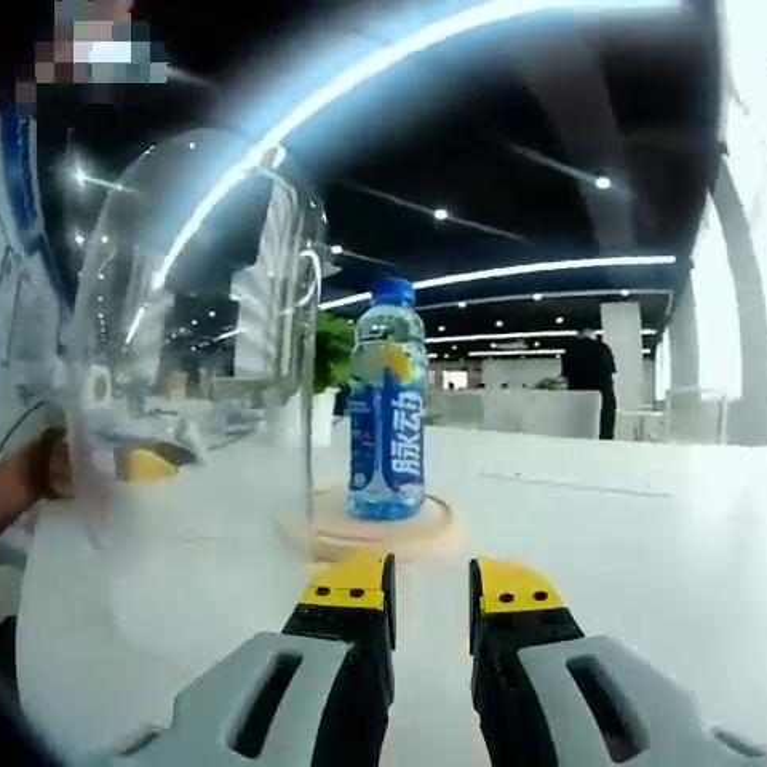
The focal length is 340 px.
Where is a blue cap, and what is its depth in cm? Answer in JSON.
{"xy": [390, 288], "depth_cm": 28.4}
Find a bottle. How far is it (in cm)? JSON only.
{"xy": [390, 355], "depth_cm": 26.9}
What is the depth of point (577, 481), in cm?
47.2
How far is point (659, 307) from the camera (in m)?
4.220
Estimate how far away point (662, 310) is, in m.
4.242
